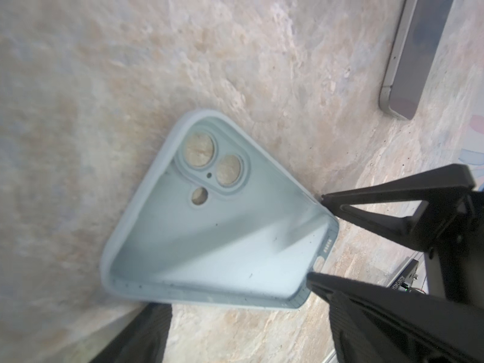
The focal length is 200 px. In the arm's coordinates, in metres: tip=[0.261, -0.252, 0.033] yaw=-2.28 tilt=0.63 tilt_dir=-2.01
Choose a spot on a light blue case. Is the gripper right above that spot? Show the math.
Light blue case: at (233, 251)
Going straight down, the gripper lands at: (223, 273)
Error right in the image ≈ 0.007 m
Error up in the image ≈ 0.012 m
Image right, in the arm's axes = (cos(yaw), sin(yaw)) = (cos(-2.28), sin(-2.28)) = (-0.651, -0.759)
Image up, in the arm's axes = (-sin(yaw), cos(yaw)) = (0.759, -0.651)
Move = error right × image right + error up × image up = 0.007 × (-0.651, -0.759) + 0.012 × (0.759, -0.651) = (0.005, -0.013) m
Target = tip + move = (0.261, -0.252) + (0.005, -0.013) = (0.266, -0.265) m
Distance to move = √(0.005² + (-0.013)²) = 0.014 m
Lined up (within 0.02 m)? 0.014 < 0.02, so yes
